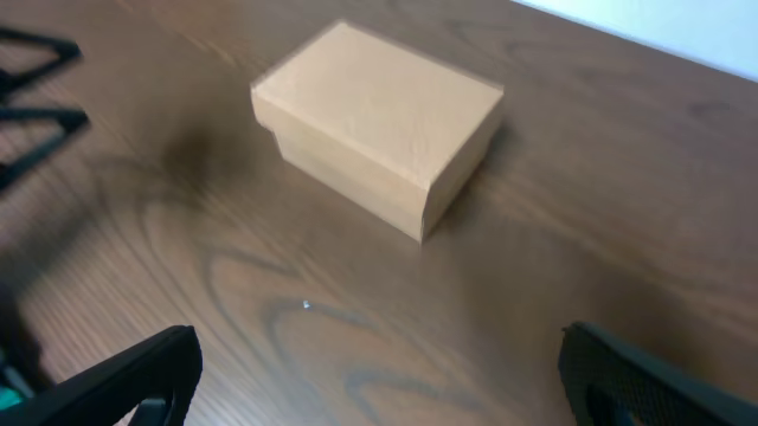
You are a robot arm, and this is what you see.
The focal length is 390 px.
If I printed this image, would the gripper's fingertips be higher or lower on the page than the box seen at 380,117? Lower.
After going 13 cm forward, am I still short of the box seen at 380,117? Yes.
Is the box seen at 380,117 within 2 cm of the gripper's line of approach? Yes.
